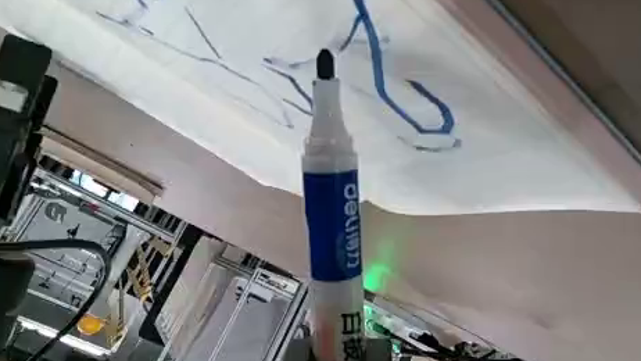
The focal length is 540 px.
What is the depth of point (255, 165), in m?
0.314
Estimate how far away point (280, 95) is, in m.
0.182
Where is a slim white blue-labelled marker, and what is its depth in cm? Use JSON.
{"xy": [330, 156], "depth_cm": 12.1}
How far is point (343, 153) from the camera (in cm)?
12.2
